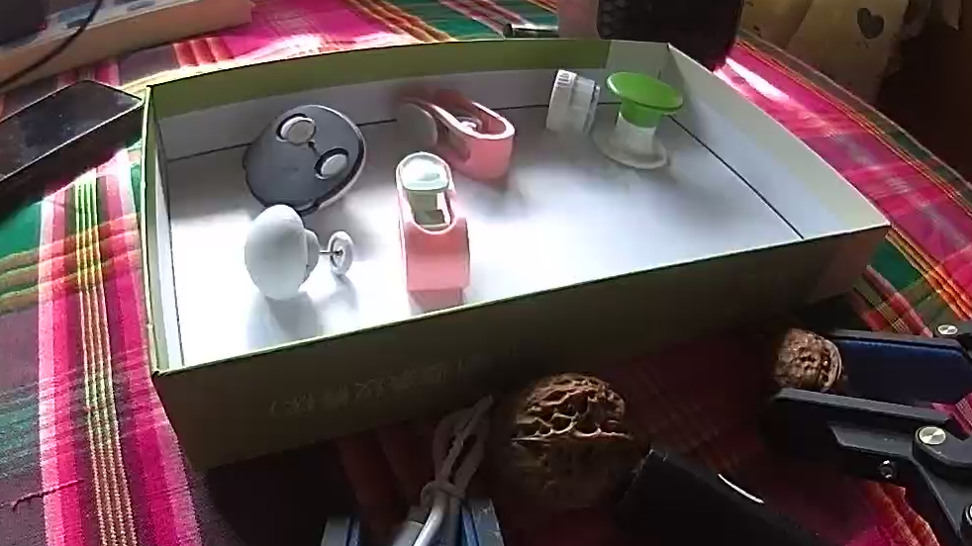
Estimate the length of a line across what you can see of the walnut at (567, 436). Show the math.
True span ≈ 2.9 cm
Opposite edges: (562, 374), (575, 511)
Span in the image = √((575 - 562)² + (511 - 374)²) = 138 px
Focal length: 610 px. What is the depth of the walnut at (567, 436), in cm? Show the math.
Distance from the camera = focal length × true span / span in the image = 610 × 2.9 / 138 = 12.8 cm
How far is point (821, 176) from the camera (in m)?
0.19
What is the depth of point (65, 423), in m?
0.14
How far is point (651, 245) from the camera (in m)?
0.20
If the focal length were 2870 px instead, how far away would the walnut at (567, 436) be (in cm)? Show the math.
Distance from the camera = focal length × true span / span in the image = 2870 × 2.9 / 138 = 60.3 cm
